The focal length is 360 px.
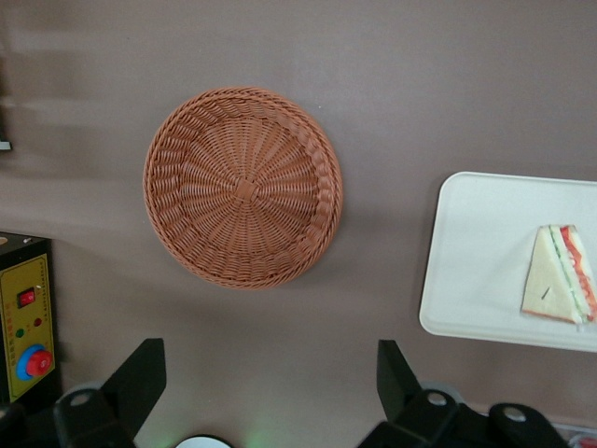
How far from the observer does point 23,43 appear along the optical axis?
1.813 ft

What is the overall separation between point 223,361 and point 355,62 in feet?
1.78

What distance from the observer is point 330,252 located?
1.909 ft

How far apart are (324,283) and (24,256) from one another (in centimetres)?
48.2

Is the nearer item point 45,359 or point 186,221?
point 186,221

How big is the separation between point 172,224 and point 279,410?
39.0cm

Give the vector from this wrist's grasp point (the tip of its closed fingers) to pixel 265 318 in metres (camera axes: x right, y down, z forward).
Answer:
(-0.049, 0.102, 0.459)

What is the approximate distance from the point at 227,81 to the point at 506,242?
0.49 meters

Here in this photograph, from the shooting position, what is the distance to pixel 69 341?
674 mm

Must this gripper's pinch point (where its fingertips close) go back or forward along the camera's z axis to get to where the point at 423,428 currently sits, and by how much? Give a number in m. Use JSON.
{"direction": "back", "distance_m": 0.073}

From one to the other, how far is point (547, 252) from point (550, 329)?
0.13 meters

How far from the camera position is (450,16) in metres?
0.49

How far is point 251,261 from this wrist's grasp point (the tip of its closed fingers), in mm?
417

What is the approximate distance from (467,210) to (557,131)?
0.16 metres

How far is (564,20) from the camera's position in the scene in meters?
0.47

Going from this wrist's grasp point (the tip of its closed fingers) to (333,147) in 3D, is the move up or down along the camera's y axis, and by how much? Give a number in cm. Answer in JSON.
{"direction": "up", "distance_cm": 17.4}

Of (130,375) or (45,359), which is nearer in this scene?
(130,375)

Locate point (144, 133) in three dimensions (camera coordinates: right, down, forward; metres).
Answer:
(-0.247, -0.151, 0.567)

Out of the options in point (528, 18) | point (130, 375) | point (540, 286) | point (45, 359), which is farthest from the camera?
point (45, 359)

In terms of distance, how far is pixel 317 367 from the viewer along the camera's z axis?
2.082ft

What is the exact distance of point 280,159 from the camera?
538 millimetres

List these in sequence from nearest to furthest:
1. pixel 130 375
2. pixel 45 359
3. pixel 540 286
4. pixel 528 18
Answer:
1. pixel 130 375
2. pixel 528 18
3. pixel 540 286
4. pixel 45 359

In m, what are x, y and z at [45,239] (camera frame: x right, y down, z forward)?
(-0.439, 0.018, 0.616)

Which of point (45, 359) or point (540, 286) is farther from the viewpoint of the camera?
point (45, 359)

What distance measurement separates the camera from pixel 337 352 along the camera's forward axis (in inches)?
24.56

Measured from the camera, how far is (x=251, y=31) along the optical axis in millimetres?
516

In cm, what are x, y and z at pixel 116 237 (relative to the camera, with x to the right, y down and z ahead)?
(-31.5, 1.5, 61.5)
